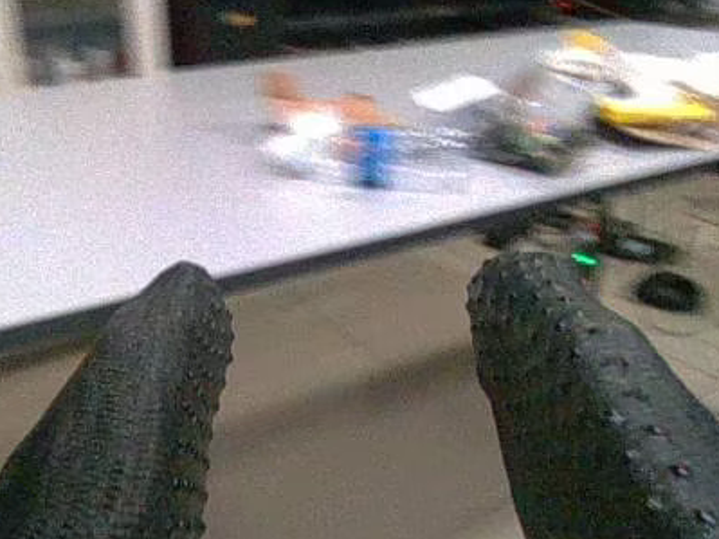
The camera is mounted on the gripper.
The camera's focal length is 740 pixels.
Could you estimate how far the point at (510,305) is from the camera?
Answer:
Roughly 94 millimetres
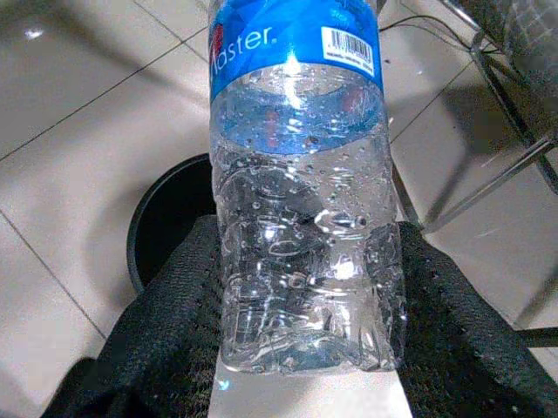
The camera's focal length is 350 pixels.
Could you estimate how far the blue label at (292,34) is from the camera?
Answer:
Roughly 81 millimetres
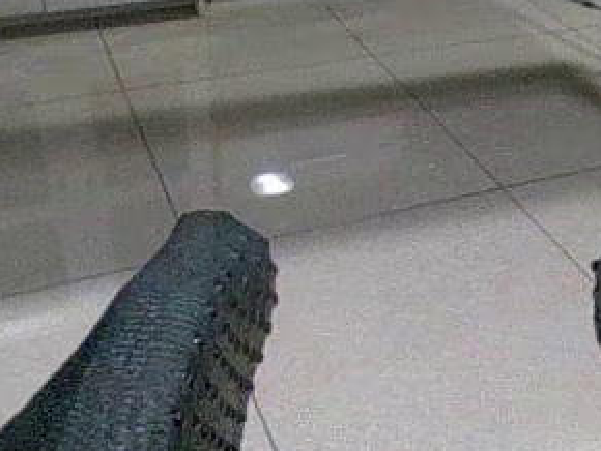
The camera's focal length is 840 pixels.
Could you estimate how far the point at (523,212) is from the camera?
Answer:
Roughly 1292 millimetres
